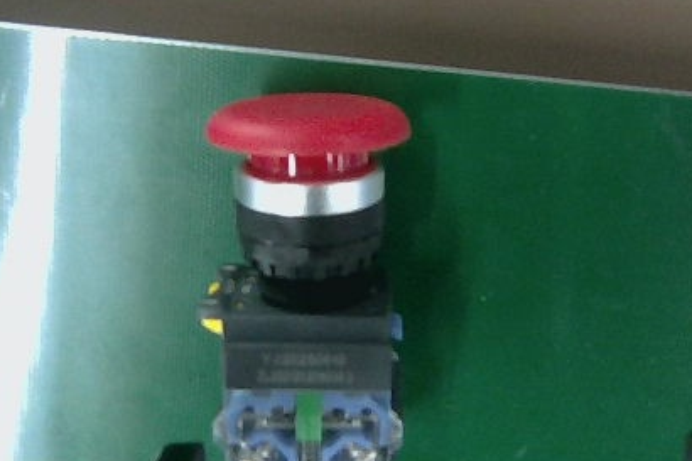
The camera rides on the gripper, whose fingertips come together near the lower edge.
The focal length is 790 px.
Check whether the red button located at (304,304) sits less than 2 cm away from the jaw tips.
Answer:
nope
